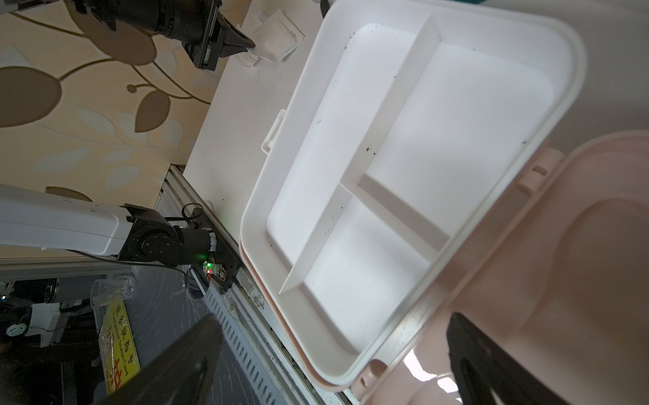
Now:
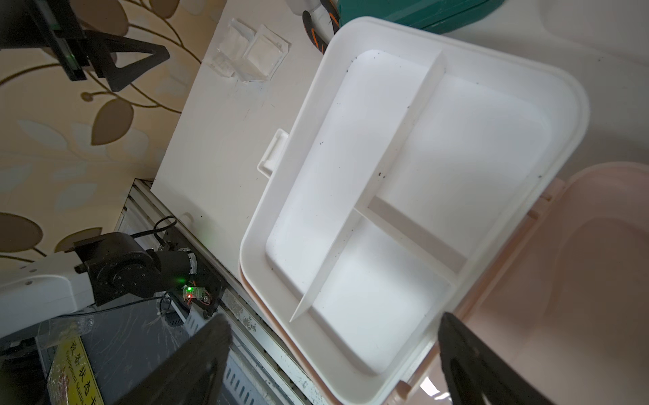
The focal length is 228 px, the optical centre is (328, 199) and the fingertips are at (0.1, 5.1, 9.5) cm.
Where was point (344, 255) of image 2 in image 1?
[335, 233]
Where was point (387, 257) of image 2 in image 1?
[374, 235]
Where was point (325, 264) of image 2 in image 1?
[313, 241]
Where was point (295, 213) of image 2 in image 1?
[293, 192]
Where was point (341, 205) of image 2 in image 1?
[329, 181]
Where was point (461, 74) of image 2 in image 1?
[457, 40]
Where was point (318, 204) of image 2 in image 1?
[313, 182]
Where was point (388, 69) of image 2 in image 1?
[384, 42]
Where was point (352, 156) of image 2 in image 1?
[345, 133]
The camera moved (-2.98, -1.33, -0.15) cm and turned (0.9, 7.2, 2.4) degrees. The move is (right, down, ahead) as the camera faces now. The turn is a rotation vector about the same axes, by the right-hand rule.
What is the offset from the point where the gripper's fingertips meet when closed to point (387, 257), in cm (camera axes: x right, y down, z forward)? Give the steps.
In image 1: (374, 235)
Lens distortion: small
Corrected for the turn = (374, 235) rotated by (-0.9, -7.2, -2.4) degrees = (346, 237)
Disparity in x = 346 - 387 = -41 px
Pixels from centre = 346 - 328 = 18 px
Depth = (focal length * move right - pixels from centre * move ahead) / disparity = (228 * (-2.98) - 18 * (-0.15)) / (-41) = (-679.44 - (-2.7)) / (-41) = -676.74 / (-41) = 16.5 cm
Right of the camera ≈ 4.3 cm
Down from the camera ≈ 3.9 cm
From the fingertips = (right, down, depth) - fingertips = (4.3, 3.9, 16.5) - (0.1, 5.1, 9.5) = (4.2, -1.2, 7.0) cm
Is that point where the fingertips would close? no
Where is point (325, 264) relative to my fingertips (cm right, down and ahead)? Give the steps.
In image 1: (313, 241)
Lens distortion: small
Corrected for the turn = (313, 241) rotated by (-0.9, -7.2, -2.4) degrees = (286, 247)
Disparity in x = 286 - 325 = -39 px
Pixels from centre = 286 - 328 = -42 px
Depth = (focal length * move right - pixels from centre * move ahead) / disparity = (228 * (-2.98) - (-42) * (-0.15)) / (-39) = (-679.44 - 6.3) / (-39) = -685.74 / (-39) = 17.6 cm
Right of the camera ≈ -0.2 cm
Down from the camera ≈ 4.7 cm
From the fingertips = (right, down, depth) - fingertips = (-0.2, 4.7, 17.6) - (0.1, 5.1, 9.5) = (-0.3, -0.4, 8.1) cm
Is that point where the fingertips would close? no
